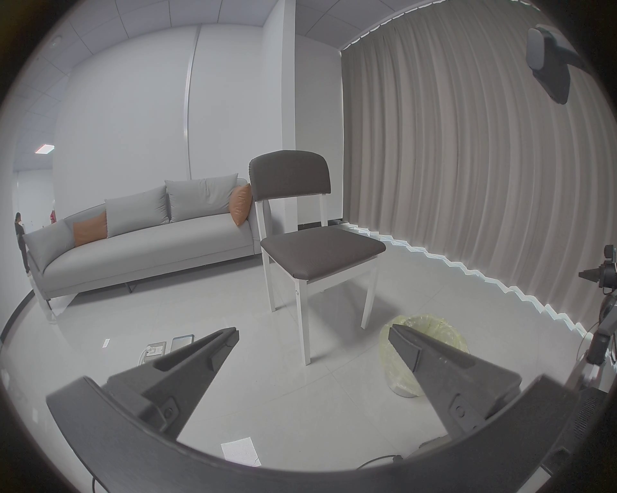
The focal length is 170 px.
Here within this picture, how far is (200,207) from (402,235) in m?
2.111

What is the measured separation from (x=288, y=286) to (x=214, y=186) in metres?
1.135

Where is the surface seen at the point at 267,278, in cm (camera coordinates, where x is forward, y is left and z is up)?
(80.1, 20.6, -14.9)

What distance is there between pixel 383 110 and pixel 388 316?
7.097 feet

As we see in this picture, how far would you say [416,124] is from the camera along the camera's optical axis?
4.223 feet

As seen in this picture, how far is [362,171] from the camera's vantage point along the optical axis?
6.667ft

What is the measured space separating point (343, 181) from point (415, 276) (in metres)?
1.776

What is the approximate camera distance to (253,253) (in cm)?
129.3

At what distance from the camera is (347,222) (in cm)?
253.5

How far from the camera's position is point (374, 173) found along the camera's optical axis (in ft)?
6.079

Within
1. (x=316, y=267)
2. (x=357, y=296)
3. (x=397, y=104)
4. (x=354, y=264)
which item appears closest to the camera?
(x=316, y=267)

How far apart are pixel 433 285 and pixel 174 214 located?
222.5 cm

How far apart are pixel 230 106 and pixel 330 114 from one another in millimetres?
1338

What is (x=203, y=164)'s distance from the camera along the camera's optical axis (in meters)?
1.485

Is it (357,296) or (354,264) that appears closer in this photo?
(354,264)

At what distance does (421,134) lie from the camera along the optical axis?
4.105 ft

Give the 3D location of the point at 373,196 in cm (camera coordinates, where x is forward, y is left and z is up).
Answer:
(195.9, -80.8, 64.6)

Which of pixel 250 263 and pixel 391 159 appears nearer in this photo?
pixel 250 263

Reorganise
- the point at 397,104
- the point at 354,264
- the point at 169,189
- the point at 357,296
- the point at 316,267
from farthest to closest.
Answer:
the point at 397,104, the point at 169,189, the point at 357,296, the point at 354,264, the point at 316,267

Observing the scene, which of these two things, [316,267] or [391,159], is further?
[391,159]

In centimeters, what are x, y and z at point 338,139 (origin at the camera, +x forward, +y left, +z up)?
(214.9, -43.1, 158.7)

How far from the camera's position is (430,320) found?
0.477 meters

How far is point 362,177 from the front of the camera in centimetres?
205.0
